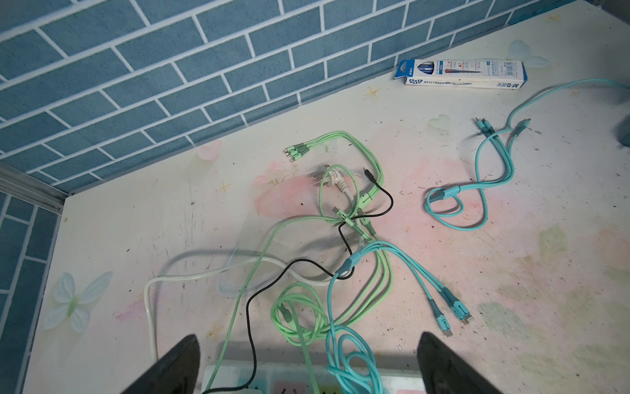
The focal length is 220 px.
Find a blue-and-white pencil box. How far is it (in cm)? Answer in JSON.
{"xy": [463, 73], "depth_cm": 38.7}
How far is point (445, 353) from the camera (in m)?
0.08
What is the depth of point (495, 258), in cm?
27.8
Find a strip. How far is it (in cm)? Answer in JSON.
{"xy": [231, 370], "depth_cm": 27.8}
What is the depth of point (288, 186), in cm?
37.4
